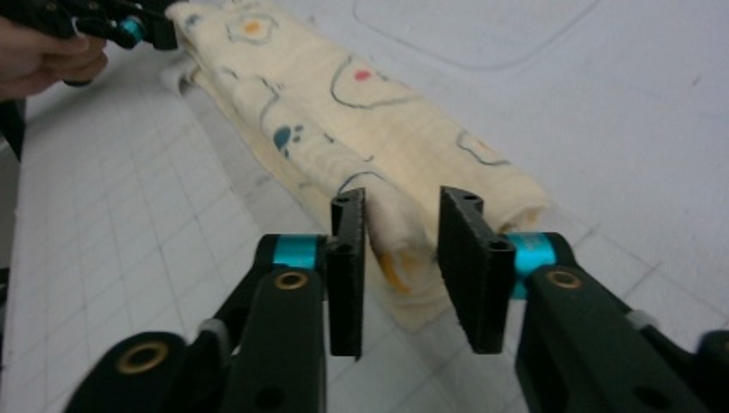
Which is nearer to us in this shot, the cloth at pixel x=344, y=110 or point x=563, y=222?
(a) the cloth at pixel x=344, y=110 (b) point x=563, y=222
(b) point x=563, y=222
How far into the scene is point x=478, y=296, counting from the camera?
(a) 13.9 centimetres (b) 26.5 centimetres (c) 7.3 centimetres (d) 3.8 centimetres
(c) 7.3 centimetres
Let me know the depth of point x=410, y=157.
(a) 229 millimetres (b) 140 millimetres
(b) 140 millimetres
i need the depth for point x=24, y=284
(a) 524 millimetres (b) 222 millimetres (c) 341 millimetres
(b) 222 millimetres
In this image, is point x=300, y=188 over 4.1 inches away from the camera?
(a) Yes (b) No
(a) Yes
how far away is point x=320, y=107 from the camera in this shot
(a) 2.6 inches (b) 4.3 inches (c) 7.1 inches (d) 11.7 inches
(c) 7.1 inches
